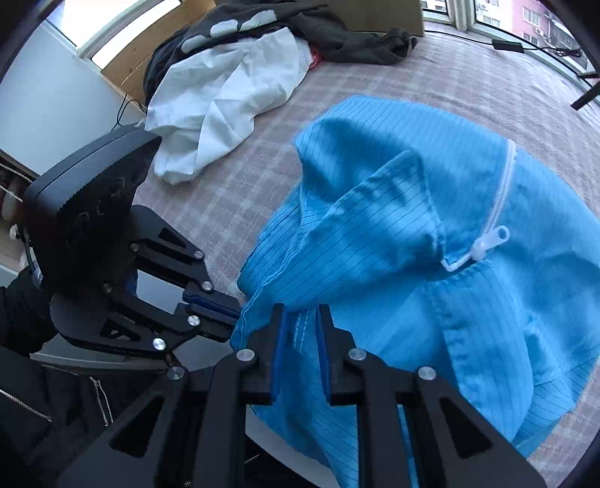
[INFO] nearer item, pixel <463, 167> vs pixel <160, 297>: pixel <463, 167>
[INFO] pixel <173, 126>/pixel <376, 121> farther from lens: pixel <173, 126>
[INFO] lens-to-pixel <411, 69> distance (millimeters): 215
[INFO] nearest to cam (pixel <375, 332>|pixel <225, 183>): pixel <375, 332>
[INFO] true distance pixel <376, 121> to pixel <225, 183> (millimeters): 186
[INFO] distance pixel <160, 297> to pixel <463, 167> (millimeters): 329
